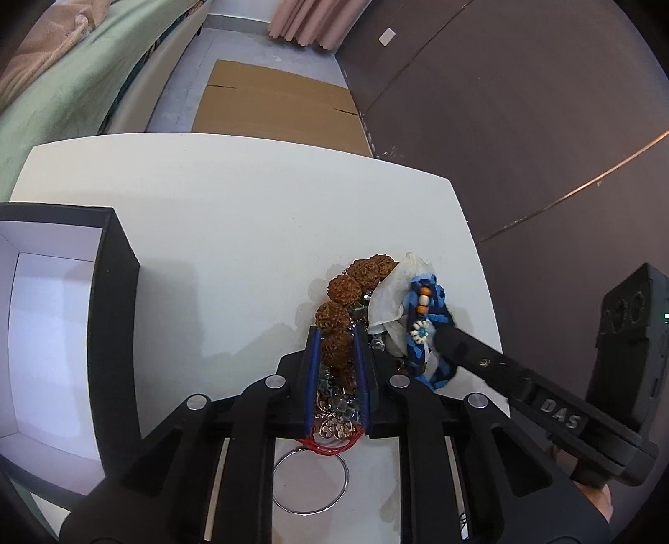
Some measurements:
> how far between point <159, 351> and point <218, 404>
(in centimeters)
Looks like 6.2 cm.
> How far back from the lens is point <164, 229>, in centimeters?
It's roughly 12.5 cm from the lens.
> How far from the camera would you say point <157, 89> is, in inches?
I'd say 17.4 in.
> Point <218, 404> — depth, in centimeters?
I'd estimate 7.1 cm.
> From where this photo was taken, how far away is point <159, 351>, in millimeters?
It's 105 mm away.
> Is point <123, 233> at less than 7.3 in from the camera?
yes
